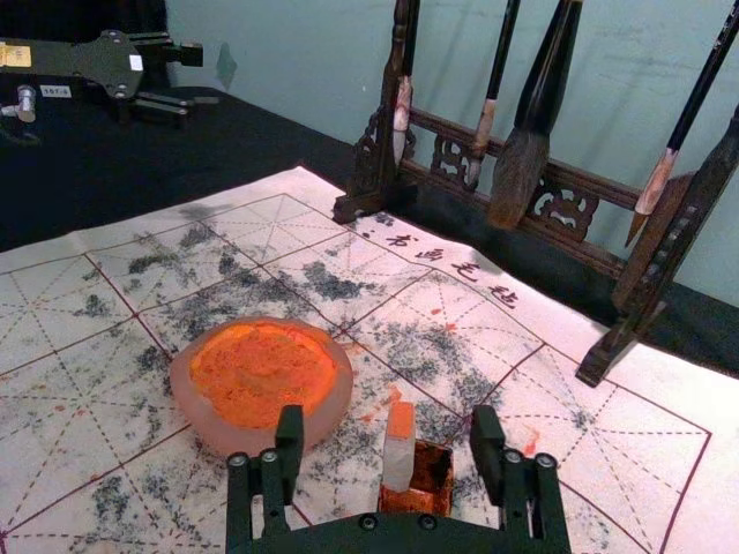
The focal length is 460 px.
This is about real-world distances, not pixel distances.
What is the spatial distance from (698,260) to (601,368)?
0.174 metres

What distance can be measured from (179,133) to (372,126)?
0.335 meters

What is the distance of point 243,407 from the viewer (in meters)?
0.232

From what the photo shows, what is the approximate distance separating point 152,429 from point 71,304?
13.1 centimetres

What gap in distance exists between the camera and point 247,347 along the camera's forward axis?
26.8 cm

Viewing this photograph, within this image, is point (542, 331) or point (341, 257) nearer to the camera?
point (542, 331)

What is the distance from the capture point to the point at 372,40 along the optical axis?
52.7 centimetres

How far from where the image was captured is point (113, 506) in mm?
203

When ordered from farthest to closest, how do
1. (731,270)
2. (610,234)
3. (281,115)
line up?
(281,115) > (610,234) > (731,270)

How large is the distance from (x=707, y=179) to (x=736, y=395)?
13.5 centimetres

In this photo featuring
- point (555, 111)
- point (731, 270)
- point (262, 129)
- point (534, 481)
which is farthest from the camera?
point (262, 129)

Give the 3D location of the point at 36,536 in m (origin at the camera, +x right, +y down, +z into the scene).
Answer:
(-0.140, 0.110, 0.191)

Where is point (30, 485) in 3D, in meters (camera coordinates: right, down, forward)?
(-0.155, 0.096, 0.208)

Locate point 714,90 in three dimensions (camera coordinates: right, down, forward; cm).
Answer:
(25.1, -13.5, 32.6)

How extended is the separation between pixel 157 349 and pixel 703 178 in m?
0.326

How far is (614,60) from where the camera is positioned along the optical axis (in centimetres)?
36.5

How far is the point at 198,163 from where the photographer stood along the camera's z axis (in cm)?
52.5

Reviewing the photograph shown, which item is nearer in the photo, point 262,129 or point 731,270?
point 731,270

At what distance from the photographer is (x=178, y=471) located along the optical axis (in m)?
0.219

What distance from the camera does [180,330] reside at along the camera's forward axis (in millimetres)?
296

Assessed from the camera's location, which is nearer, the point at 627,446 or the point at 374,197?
the point at 627,446

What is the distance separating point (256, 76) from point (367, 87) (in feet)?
0.808

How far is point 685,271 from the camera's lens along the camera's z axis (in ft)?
1.235
